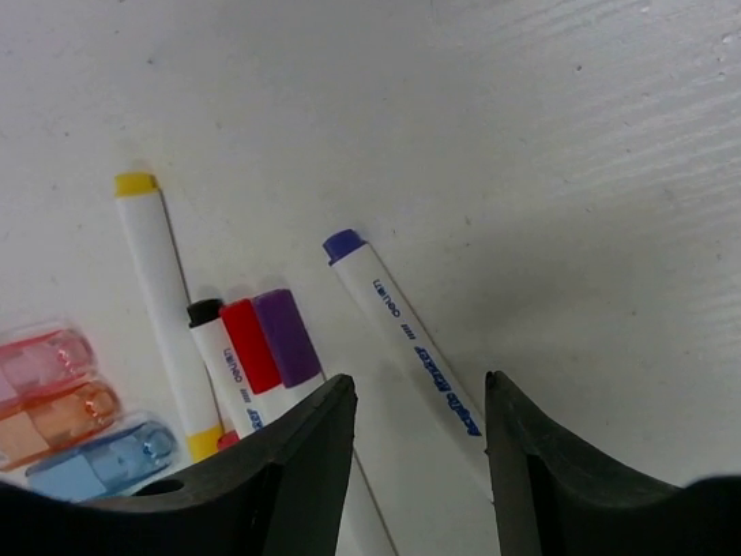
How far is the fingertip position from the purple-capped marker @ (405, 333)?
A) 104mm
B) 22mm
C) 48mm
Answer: B)
